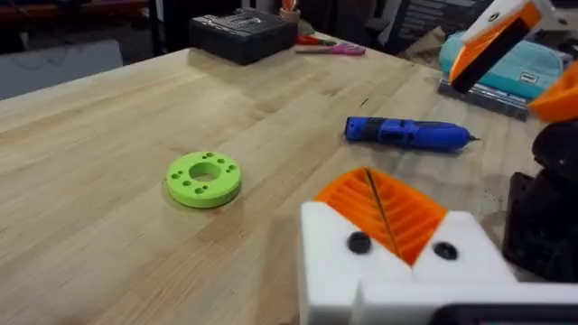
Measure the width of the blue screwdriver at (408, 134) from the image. Just about 4.4 centimeters.
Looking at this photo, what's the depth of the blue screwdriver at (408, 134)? Somewhere near 51.8 centimeters.
